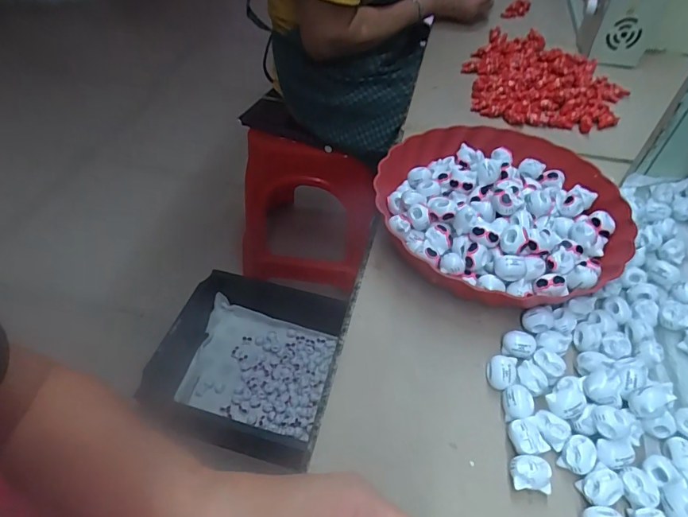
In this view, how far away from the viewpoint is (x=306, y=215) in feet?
5.437

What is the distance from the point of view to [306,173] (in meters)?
1.015

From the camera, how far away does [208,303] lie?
114.4cm

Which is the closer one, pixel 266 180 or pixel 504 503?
pixel 504 503

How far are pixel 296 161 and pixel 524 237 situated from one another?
2.275ft

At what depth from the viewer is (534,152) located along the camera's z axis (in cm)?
50.5

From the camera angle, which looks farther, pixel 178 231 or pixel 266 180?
pixel 178 231

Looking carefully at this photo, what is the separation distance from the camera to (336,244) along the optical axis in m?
1.723

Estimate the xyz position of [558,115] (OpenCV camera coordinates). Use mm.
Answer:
(291, -194, 611)

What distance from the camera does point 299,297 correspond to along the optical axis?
111.8 centimetres

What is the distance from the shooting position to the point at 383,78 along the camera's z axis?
0.828 m

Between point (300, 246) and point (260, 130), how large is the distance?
0.759 m

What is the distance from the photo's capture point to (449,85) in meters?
0.681

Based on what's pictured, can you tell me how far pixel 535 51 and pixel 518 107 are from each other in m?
0.195

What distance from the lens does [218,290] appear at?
44.91 inches

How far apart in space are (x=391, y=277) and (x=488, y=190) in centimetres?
12.7

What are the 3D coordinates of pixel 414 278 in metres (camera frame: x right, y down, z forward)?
(0.064, 0.019, 0.412)

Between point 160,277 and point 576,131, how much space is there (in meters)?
1.522

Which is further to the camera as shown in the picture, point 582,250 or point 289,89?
point 289,89

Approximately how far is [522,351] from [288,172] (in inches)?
30.25

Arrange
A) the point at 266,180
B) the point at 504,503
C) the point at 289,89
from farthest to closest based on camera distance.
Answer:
the point at 266,180
the point at 289,89
the point at 504,503

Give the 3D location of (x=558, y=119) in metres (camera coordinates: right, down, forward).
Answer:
(0.290, -0.187, 0.608)

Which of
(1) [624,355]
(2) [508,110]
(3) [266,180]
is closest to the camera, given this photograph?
(1) [624,355]
